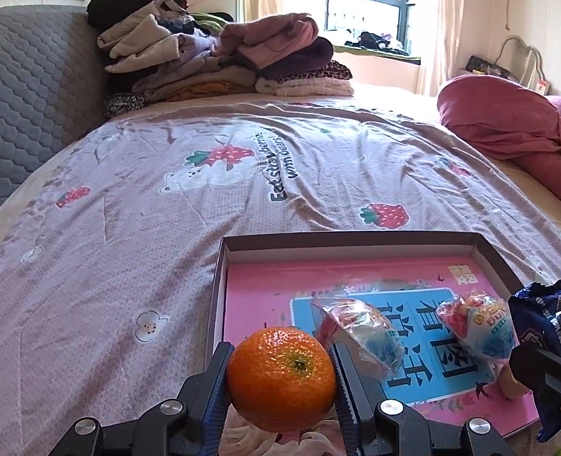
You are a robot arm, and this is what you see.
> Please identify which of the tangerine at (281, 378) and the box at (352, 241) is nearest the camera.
The tangerine
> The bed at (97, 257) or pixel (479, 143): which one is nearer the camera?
The bed at (97, 257)
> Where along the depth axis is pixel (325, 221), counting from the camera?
36.2 centimeters
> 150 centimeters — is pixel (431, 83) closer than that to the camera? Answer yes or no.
No
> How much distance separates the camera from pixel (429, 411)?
16.3 centimeters
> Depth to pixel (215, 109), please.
74.6 centimeters
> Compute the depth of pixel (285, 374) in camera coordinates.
8.5 centimeters
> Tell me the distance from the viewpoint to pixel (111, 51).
86.8 centimeters
